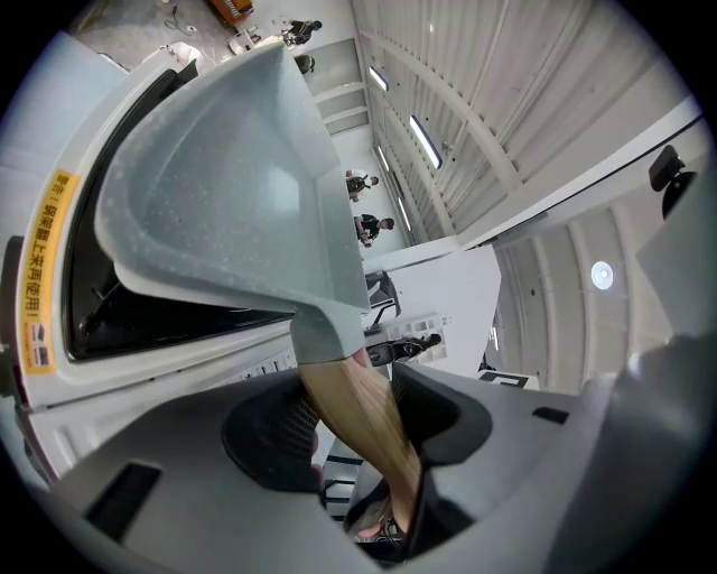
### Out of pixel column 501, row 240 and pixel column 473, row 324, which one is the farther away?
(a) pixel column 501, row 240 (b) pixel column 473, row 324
a

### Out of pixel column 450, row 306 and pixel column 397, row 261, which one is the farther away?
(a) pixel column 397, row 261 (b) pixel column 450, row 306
b

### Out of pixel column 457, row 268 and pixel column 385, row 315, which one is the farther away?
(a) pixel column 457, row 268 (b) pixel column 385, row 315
a

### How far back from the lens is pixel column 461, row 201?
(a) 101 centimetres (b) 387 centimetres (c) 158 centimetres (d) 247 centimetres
d

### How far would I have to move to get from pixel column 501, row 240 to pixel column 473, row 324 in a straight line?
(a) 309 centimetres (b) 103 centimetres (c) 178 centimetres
a

